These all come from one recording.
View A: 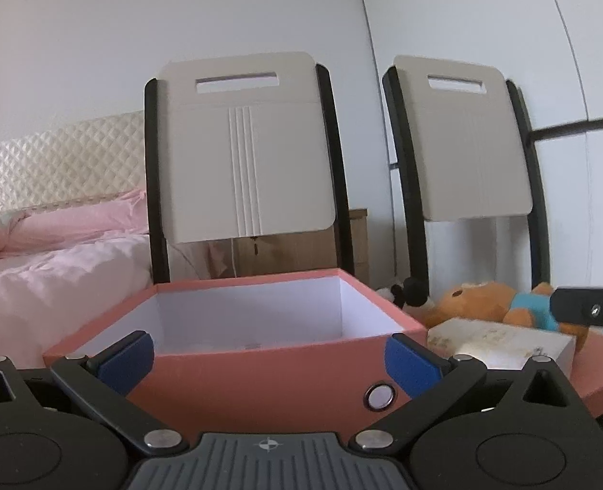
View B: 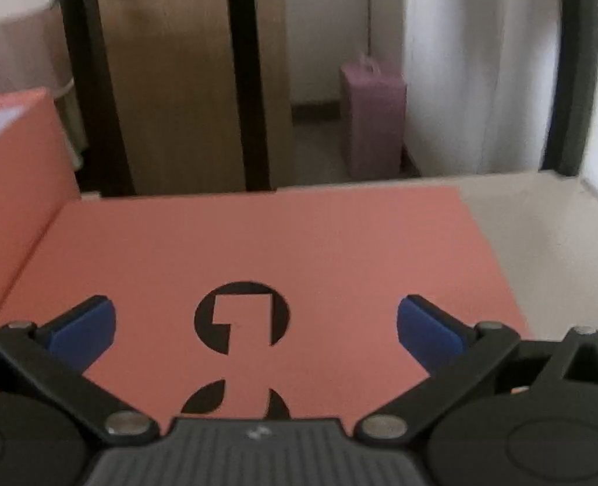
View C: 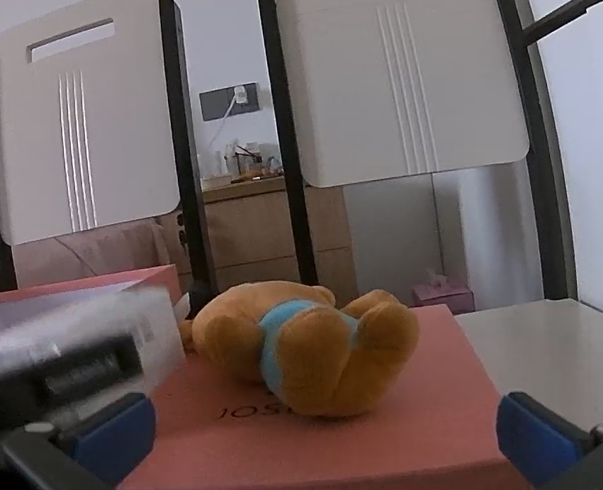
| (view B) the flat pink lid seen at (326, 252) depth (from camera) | 25.8 cm |
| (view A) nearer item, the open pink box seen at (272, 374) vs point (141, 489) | Point (141, 489) |
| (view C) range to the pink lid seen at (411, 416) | 31.6 cm |
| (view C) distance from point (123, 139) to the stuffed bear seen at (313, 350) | 49.0 cm |
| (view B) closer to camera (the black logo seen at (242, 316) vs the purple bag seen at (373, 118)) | The black logo |
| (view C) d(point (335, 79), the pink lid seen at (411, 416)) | 45.2 cm |
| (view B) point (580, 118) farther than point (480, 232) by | 8.9 cm |
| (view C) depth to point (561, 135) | 60.3 cm |
